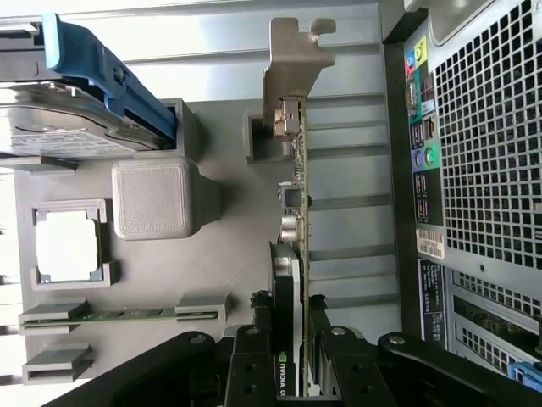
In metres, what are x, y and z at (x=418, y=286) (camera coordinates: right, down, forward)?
(0.112, 0.059, 0.249)

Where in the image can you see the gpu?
[298, 174]

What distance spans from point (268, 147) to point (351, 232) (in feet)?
0.304

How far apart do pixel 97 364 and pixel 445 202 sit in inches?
10.95

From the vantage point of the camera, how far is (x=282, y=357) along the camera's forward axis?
134 mm

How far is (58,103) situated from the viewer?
0.389 feet

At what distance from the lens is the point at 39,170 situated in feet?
0.795

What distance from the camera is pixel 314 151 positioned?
0.263 meters

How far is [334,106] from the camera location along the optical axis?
26.2 cm

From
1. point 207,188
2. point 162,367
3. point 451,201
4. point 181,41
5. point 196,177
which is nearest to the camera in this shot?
point 162,367

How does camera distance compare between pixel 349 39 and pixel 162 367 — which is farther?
pixel 349 39

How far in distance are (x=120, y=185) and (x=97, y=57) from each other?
0.144ft

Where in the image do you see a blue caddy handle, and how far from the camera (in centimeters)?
(102, 68), 11.5 centimeters

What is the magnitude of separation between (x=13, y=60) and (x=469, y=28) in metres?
0.203

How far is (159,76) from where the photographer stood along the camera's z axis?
0.850 feet

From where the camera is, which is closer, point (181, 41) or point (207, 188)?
point (207, 188)

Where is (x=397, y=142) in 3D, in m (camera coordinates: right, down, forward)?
(0.094, -0.048, 0.246)

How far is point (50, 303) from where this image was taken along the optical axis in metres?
0.251

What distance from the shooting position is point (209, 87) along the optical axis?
26.0 cm

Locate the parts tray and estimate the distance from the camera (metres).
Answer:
(229,254), 0.258 metres
